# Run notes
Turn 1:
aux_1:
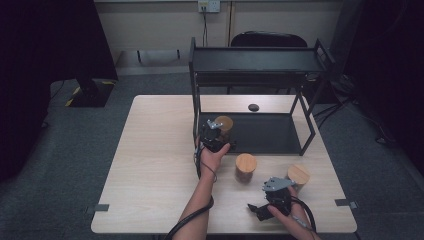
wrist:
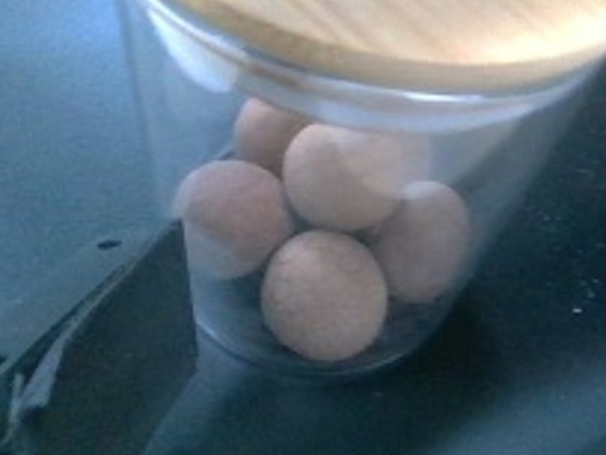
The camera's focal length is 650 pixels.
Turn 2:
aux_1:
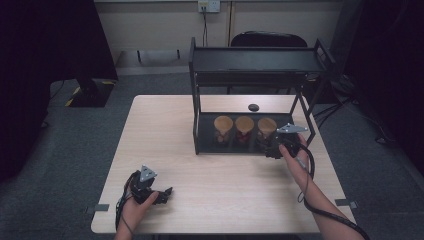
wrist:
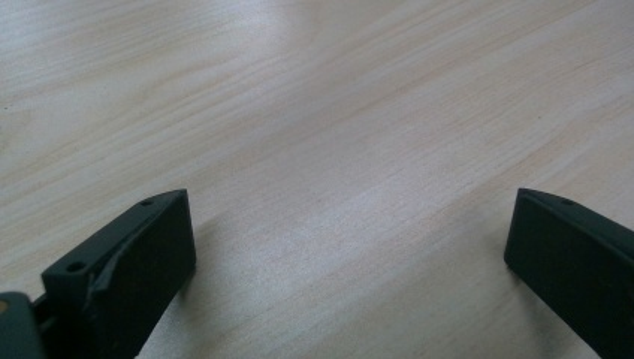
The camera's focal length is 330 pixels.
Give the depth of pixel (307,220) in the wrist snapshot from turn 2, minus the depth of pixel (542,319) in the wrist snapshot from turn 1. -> -3.2 centimetres
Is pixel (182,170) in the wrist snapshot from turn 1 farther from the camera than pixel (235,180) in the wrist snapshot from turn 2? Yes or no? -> no
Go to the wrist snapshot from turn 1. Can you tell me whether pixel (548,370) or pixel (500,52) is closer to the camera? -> pixel (500,52)
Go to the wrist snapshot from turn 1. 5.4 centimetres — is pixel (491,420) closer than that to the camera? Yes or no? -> no
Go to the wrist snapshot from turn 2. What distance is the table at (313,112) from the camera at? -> approx. 12.5 centimetres
